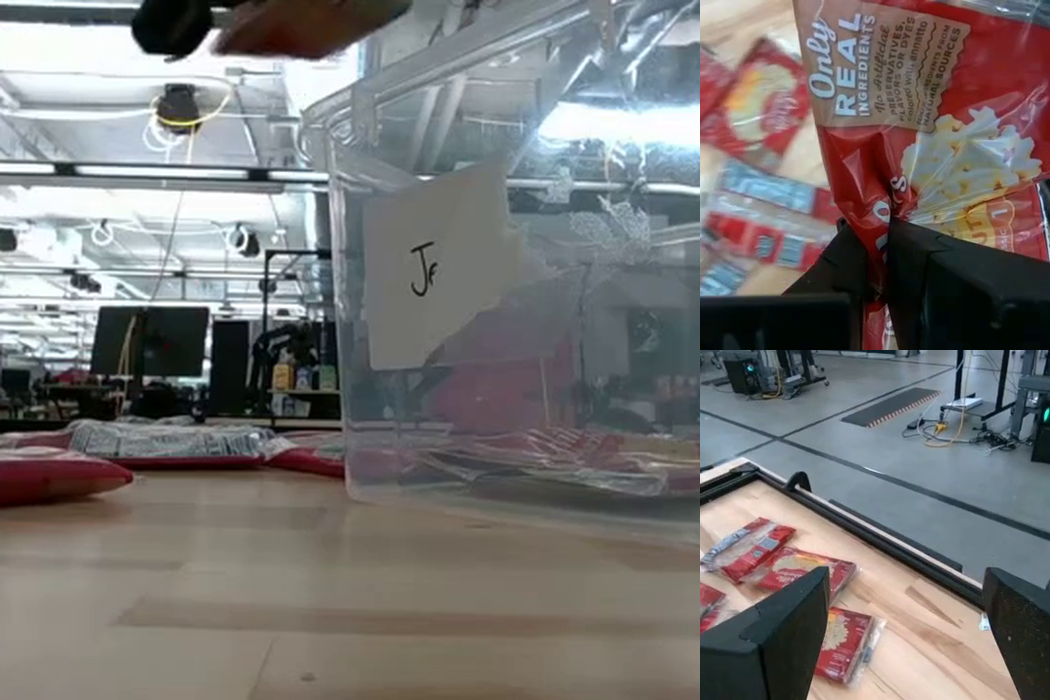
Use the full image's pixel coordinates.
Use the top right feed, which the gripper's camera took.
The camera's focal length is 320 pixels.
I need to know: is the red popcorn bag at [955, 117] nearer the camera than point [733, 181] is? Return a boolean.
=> True
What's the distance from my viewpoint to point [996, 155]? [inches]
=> 4.5 inches.
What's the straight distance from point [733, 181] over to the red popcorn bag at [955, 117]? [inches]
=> 13.2 inches.
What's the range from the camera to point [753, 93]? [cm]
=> 42.4 centimetres.
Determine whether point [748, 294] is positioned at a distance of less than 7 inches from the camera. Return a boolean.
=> False
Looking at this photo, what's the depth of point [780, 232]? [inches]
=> 15.2 inches.
